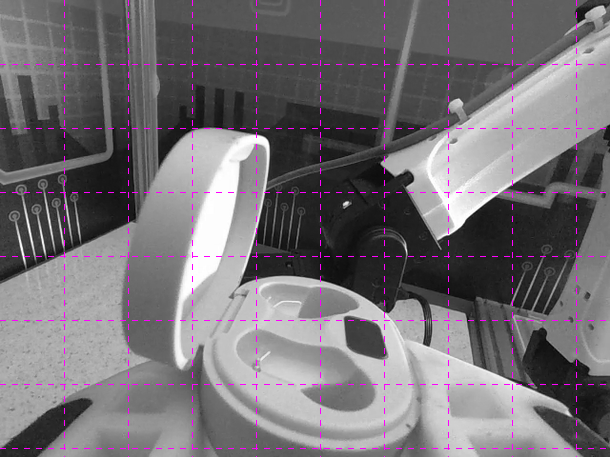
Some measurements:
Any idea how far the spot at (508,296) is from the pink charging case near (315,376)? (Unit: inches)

approximately 28.4 inches

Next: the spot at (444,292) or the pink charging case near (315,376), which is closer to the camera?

the pink charging case near (315,376)

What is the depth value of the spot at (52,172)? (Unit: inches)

approximately 24.7 inches

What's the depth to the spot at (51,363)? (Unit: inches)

approximately 17.2 inches

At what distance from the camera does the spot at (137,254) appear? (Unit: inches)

approximately 2.0 inches

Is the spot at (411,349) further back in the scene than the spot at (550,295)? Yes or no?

no

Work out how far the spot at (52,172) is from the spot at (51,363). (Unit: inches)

approximately 13.6 inches

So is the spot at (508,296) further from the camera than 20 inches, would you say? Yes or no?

yes

